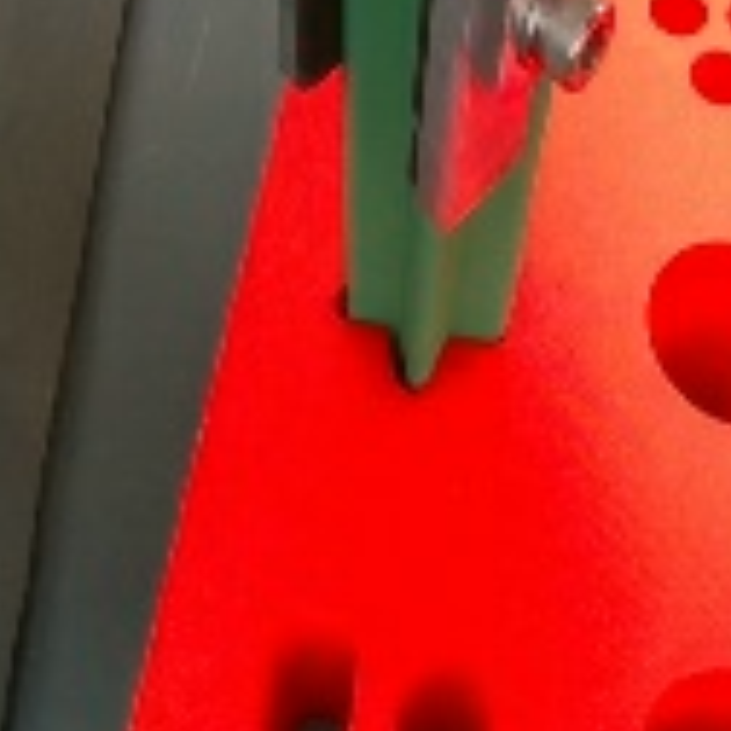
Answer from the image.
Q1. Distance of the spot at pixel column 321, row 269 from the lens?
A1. Close to 20.4 cm.

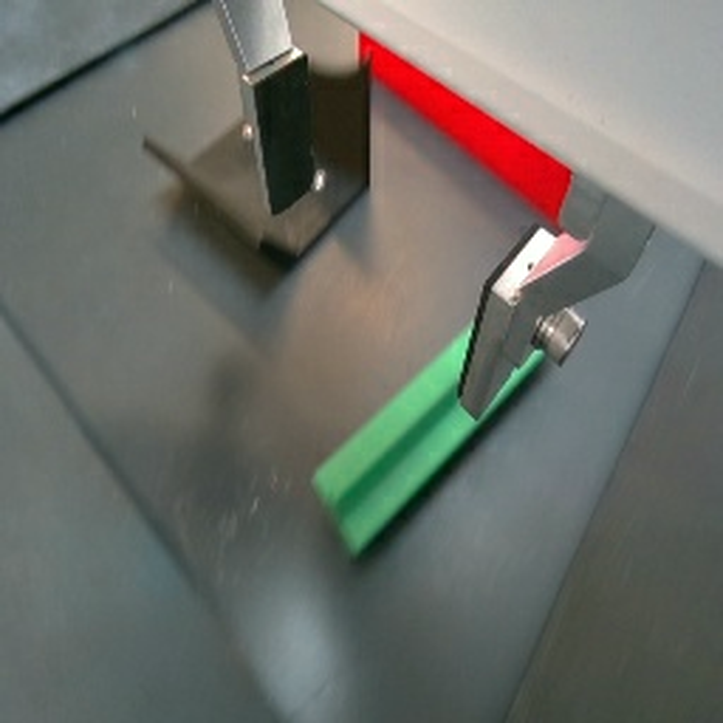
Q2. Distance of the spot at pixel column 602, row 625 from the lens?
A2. Close to 17.2 cm.

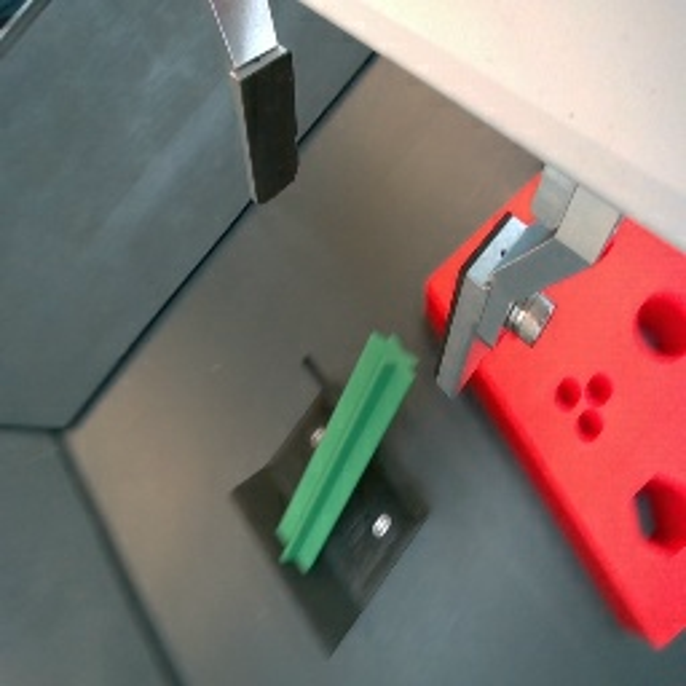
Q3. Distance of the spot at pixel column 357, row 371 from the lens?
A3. Close to 27.5 cm.

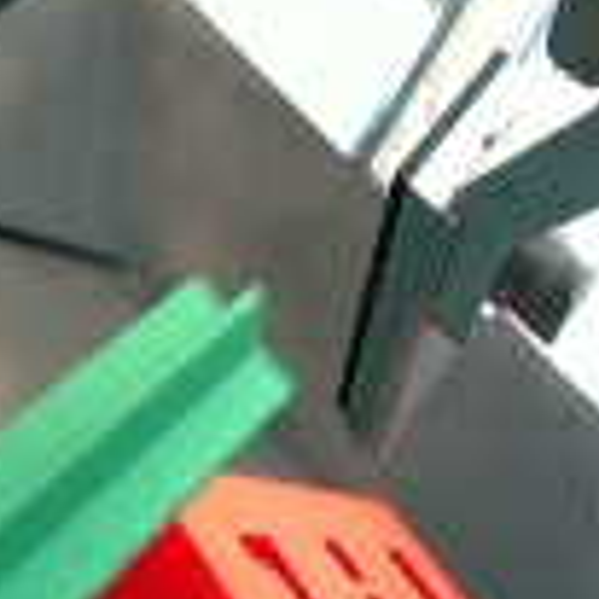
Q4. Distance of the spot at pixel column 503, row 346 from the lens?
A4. Close to 60.9 cm.

